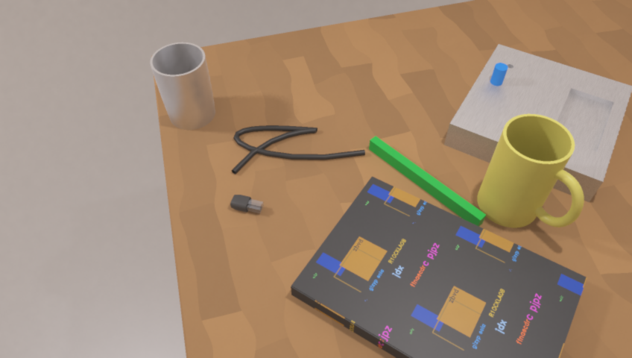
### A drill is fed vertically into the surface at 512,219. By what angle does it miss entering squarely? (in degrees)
90°

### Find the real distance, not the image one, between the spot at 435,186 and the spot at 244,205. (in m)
0.211 meters

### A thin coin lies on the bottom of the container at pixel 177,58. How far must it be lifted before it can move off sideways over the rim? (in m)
0.086 meters

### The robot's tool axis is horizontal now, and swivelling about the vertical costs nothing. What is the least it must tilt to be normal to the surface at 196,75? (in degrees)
0°

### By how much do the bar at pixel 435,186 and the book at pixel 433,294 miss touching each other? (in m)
0.010 meters

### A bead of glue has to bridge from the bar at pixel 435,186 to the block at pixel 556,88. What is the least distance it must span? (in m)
0.062 meters

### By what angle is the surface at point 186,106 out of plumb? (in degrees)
2°

